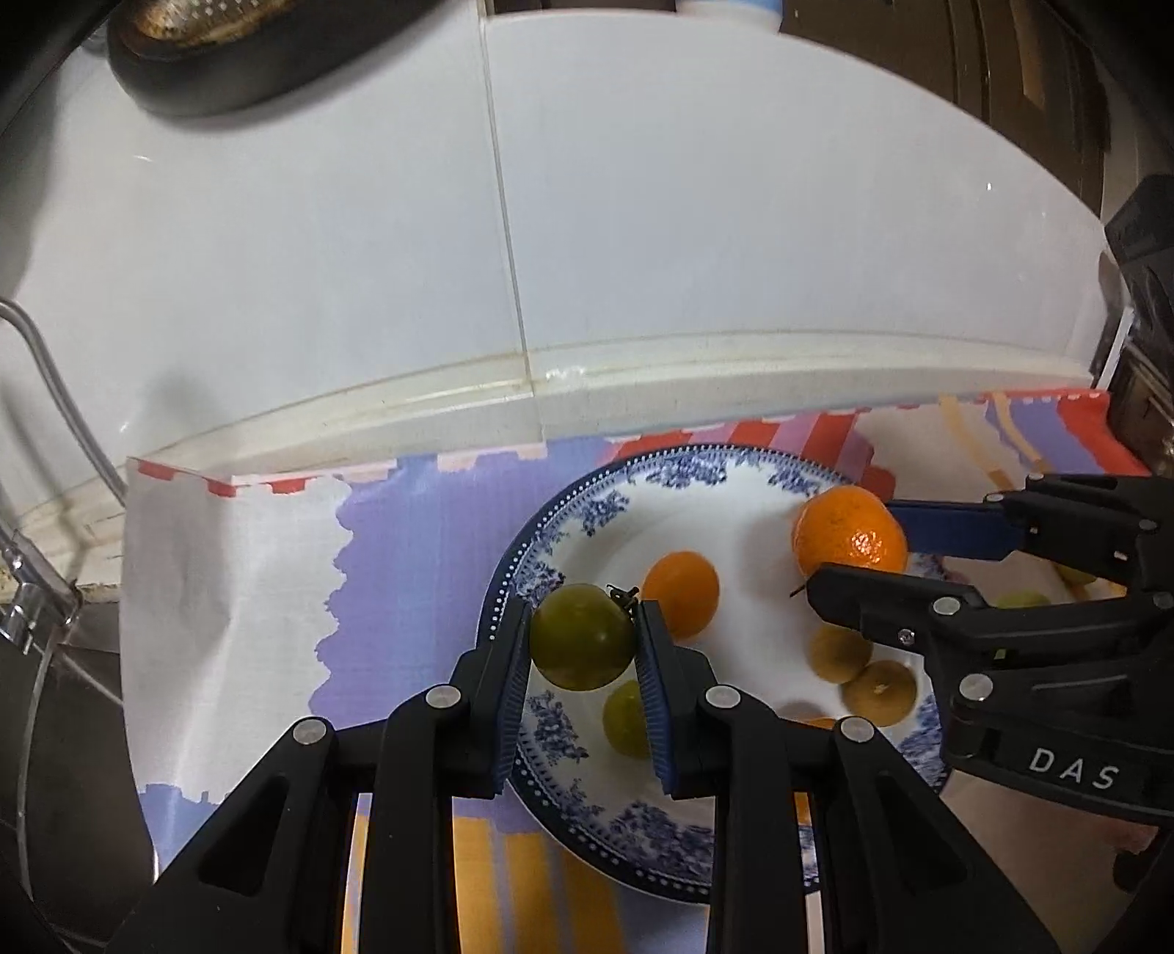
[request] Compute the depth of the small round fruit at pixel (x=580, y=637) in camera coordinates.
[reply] approx. 10.3 centimetres
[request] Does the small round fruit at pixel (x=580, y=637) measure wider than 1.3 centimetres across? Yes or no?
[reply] yes
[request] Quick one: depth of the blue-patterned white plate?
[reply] approx. 22.2 centimetres
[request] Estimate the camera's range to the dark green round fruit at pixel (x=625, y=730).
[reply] approx. 13.1 centimetres
